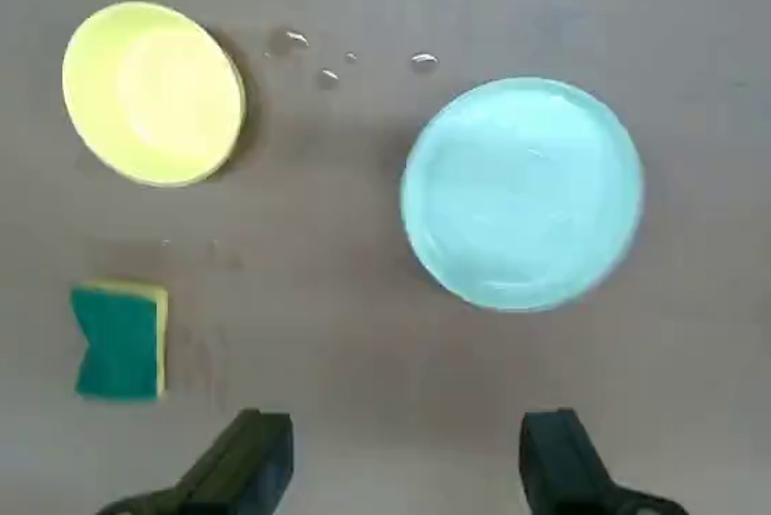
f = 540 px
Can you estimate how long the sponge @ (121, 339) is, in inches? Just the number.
4.2
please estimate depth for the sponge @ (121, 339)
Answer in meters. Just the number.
0.447
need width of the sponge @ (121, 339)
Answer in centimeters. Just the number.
6.4
